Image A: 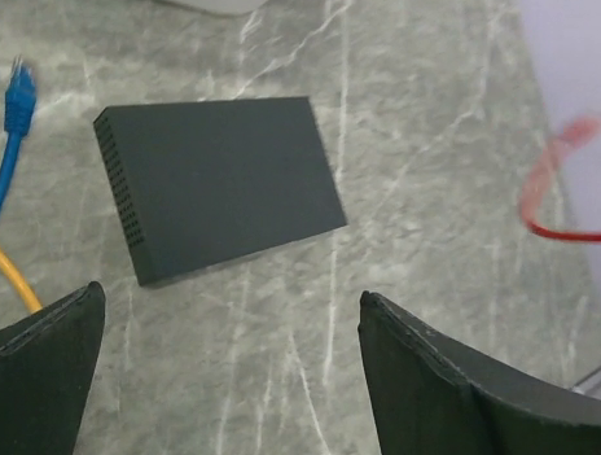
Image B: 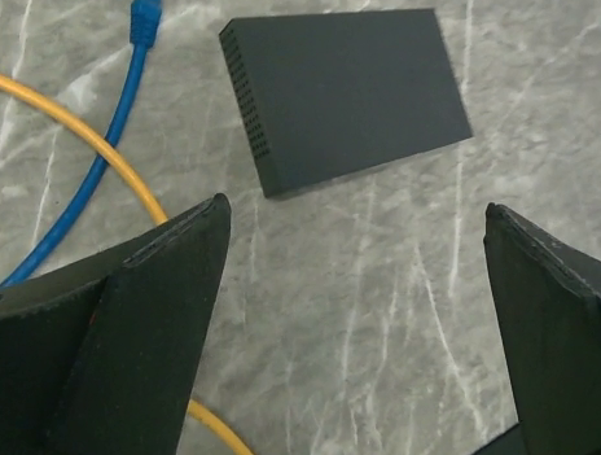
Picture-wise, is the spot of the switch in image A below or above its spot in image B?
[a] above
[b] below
b
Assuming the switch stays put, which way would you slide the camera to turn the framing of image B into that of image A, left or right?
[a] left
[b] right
b
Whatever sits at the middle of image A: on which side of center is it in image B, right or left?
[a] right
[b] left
a
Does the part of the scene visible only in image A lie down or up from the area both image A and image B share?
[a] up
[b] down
a
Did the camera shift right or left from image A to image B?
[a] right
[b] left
b
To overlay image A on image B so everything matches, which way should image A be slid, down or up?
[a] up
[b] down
a
